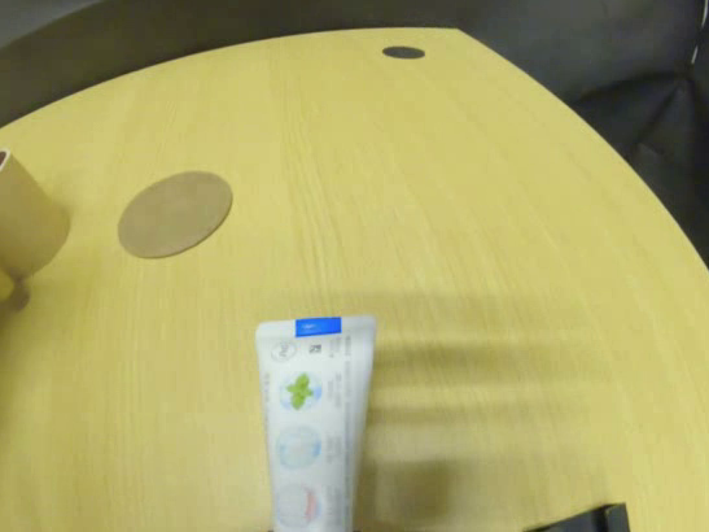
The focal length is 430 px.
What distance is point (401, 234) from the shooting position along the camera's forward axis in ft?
0.841

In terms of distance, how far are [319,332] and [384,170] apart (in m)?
0.197

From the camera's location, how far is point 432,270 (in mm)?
237

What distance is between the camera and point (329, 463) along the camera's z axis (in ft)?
0.379

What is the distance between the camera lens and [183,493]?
0.155 m

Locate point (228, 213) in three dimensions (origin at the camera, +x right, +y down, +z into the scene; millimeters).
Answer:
(-85, -43, 276)

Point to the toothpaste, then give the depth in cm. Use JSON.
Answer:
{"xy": [313, 444], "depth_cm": 11.9}

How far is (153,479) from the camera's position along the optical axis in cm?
16.0

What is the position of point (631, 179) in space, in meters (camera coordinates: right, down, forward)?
(0.244, -0.102, 0.306)

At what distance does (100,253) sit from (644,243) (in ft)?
1.299

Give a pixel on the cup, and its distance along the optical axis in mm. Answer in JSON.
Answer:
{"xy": [1, 223], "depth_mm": 215}

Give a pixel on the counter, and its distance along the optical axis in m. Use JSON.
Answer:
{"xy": [399, 262], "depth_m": 0.241}

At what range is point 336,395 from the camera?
12.6cm

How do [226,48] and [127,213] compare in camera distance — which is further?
[226,48]

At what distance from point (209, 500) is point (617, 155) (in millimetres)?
441

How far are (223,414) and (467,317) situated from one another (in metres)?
0.139

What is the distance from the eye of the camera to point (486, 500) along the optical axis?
0.502 feet

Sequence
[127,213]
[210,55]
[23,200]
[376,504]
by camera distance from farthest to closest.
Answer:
[210,55], [127,213], [23,200], [376,504]

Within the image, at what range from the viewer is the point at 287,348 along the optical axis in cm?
13.5

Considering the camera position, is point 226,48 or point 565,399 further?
point 226,48
